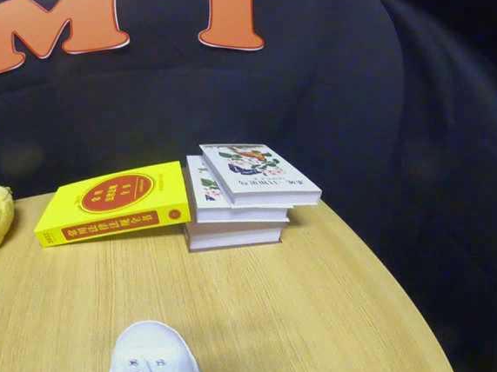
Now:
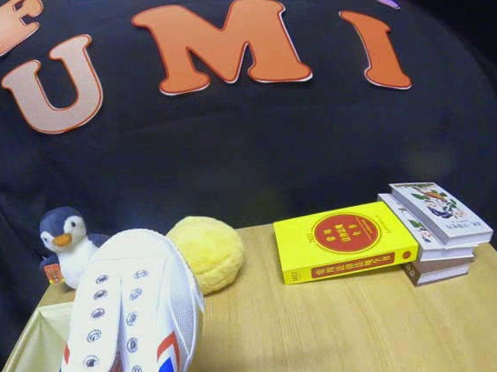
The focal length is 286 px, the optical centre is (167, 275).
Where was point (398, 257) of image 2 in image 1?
[163, 217]
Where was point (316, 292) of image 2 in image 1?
[68, 255]
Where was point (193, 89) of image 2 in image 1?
[9, 68]
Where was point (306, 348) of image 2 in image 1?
[30, 311]
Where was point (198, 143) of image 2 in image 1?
[9, 116]
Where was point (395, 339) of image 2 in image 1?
[134, 309]
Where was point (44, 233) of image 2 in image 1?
out of view
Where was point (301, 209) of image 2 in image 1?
[107, 176]
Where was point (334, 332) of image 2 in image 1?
[63, 296]
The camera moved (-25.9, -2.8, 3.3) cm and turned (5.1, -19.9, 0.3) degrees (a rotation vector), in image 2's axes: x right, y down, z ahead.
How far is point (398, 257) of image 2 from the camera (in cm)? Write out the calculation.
In image 1: (163, 217)
Lens distortion: too large to triangulate
Depth by eye ≈ 38.1 cm
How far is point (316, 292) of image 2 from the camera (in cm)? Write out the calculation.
In image 1: (68, 255)
Lens distortion: too large to triangulate
Depth by eye ≈ 44.8 cm
